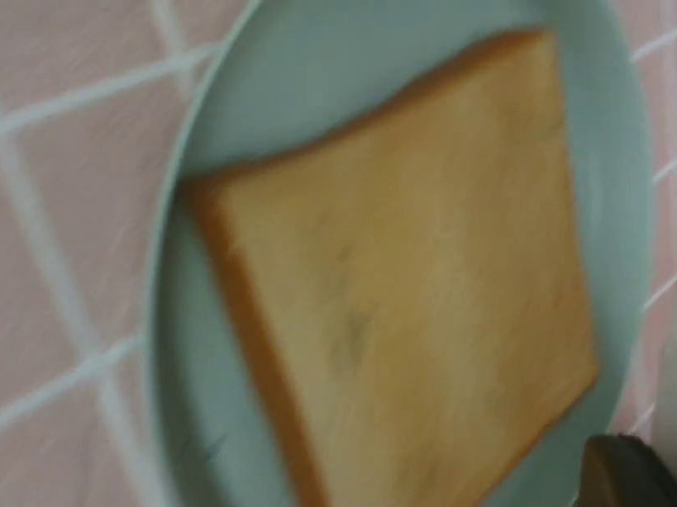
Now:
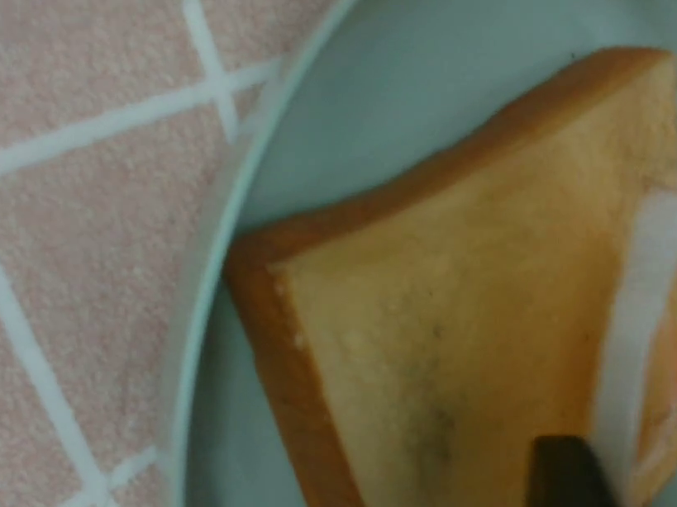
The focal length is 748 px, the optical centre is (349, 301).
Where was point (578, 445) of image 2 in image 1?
on the gripper
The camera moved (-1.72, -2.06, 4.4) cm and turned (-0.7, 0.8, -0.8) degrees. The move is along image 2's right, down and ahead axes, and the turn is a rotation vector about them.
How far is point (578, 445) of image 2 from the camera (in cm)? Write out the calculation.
Match in image 1: it moves with the camera, so can't triangulate
Depth ≈ 11.2 cm
